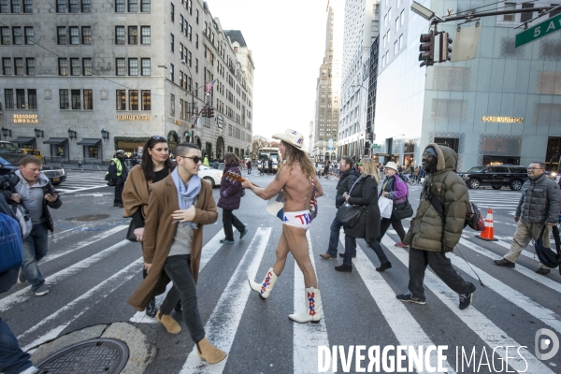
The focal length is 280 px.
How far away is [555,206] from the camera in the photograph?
4836 mm

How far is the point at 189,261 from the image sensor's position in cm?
275

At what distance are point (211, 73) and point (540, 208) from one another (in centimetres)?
4944

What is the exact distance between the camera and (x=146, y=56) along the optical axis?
31.2m

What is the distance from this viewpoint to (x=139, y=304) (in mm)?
2662

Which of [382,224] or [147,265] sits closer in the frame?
[147,265]

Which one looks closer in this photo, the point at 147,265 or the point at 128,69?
the point at 147,265

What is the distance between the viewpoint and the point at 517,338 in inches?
123

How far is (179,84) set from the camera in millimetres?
35188

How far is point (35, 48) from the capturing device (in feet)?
104

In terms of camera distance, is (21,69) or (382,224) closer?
(382,224)

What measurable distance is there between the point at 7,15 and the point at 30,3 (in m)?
2.90

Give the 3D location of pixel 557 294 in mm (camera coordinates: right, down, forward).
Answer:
(4207, 1639, 4293)

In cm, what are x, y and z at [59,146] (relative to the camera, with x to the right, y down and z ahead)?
(-2523, -464, 3228)

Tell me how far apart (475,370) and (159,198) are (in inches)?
131

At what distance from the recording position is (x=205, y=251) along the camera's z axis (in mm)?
5824

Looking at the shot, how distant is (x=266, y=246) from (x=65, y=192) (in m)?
12.5

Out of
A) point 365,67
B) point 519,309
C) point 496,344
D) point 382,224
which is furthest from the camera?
point 365,67

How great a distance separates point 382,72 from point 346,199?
46018 millimetres

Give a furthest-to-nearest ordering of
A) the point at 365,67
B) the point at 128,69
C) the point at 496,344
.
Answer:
the point at 365,67 → the point at 128,69 → the point at 496,344

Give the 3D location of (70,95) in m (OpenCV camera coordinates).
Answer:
(-23.61, -10.26, 31.83)

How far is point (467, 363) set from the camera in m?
2.74

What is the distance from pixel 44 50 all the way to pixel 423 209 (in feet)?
139
